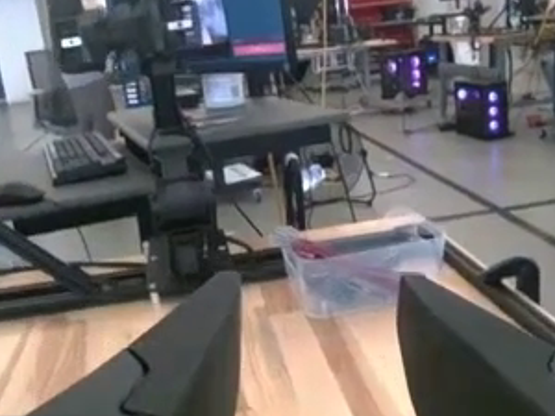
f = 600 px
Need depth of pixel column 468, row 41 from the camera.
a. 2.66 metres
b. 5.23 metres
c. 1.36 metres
b. 5.23 metres

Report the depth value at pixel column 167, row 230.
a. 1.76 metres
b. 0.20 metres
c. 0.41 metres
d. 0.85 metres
d. 0.85 metres

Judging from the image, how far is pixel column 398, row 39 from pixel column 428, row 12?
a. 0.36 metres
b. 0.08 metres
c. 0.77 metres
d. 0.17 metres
a. 0.36 metres

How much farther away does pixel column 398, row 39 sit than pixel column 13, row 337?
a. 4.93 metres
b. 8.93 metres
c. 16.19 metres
a. 4.93 metres

